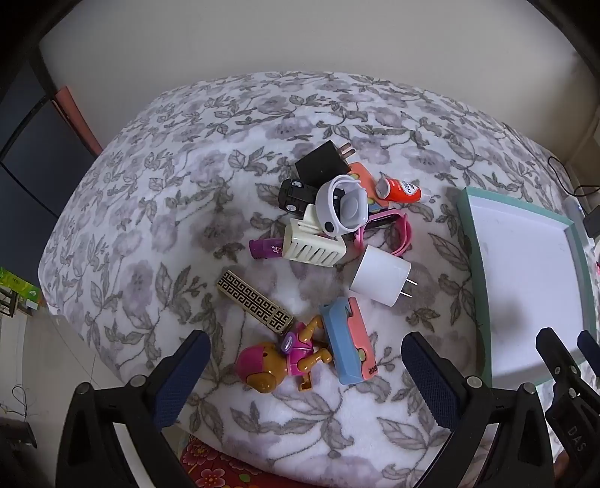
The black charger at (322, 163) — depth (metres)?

Roughly 0.225 m.

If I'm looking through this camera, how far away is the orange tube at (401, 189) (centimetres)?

Roughly 20.9 cm.

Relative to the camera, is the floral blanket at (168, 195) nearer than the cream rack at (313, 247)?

No.

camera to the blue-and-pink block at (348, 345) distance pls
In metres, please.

Roughly 0.159 m.

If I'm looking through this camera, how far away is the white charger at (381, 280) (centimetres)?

Roughly 18.2 cm.

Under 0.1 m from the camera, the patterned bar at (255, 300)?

No.

